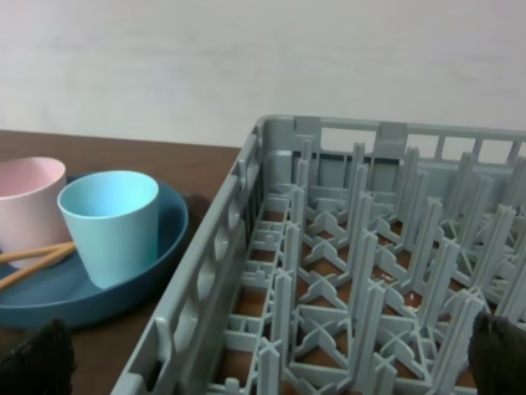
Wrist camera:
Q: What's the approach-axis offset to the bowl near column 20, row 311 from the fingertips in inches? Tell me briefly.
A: Close to 5.6 inches.
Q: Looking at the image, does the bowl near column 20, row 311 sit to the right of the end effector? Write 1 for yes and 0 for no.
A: 0
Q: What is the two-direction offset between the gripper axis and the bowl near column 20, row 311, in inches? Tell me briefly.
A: Shift 6.5 inches left and 4.2 inches down.
